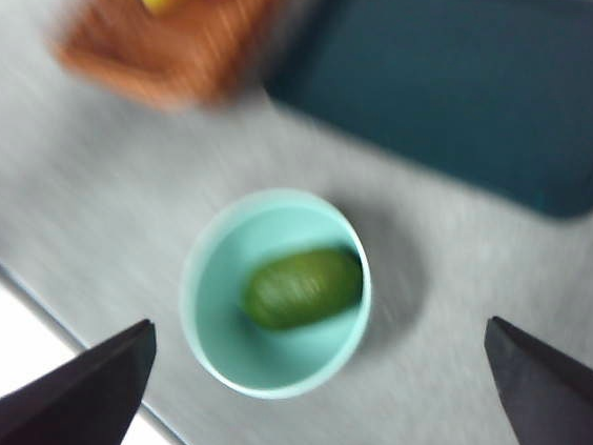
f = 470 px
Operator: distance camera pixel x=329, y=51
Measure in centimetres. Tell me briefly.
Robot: In camera coordinates, pixel x=329, y=51 has a depth of 37.3 centimetres.
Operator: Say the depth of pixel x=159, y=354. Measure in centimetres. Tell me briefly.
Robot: The camera sees pixel x=159, y=354 at a depth of 35.6 centimetres.
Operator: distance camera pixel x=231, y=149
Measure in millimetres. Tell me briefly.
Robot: From where the picture was taken, pixel x=231, y=149 is about 386 millimetres away.
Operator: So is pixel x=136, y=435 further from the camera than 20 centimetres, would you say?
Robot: yes
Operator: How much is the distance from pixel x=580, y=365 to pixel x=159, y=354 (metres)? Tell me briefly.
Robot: Going straight from pixel x=580, y=365 to pixel x=159, y=354 covers 0.315 metres.
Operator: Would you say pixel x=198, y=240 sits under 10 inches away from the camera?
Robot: no
